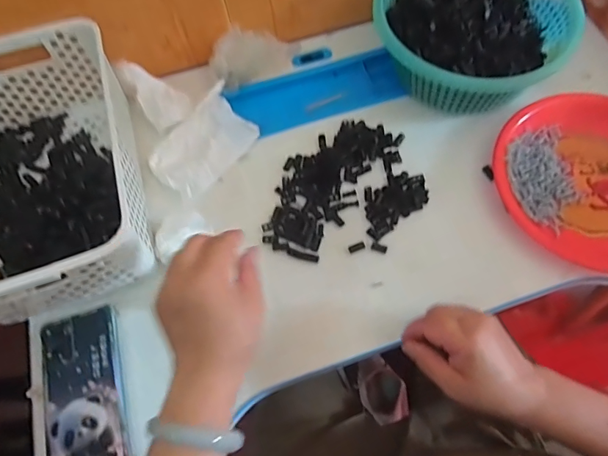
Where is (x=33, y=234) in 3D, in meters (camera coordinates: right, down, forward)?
(-0.299, 0.007, 0.514)

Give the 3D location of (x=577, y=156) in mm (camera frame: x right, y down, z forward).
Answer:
(341, -89, 526)

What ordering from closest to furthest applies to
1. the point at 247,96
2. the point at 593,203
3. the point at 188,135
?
the point at 593,203, the point at 188,135, the point at 247,96

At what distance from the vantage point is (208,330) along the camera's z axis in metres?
0.33

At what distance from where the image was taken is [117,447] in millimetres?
421

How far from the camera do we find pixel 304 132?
1.859 feet

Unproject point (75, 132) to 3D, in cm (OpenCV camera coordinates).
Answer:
(-29.9, -12.6, 60.6)

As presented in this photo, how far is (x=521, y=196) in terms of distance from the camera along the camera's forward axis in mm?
491

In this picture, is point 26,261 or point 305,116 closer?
point 26,261

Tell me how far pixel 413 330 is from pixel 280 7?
0.46m

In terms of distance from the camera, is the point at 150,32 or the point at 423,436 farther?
the point at 150,32

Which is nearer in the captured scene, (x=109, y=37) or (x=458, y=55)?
(x=458, y=55)

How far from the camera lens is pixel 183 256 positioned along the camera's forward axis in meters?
0.35

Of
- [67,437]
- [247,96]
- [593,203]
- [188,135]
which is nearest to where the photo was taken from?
[67,437]

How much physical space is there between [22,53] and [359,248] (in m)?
0.47

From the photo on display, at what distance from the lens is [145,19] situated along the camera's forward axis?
573 mm

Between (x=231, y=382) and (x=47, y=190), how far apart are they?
34.7 centimetres

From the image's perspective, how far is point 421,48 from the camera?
0.52 m

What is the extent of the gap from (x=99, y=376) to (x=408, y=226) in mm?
357

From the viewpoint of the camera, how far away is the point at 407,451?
0.44 meters

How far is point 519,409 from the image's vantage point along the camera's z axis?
1.136 feet

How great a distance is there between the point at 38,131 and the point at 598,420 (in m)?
0.71

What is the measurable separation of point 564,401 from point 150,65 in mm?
620
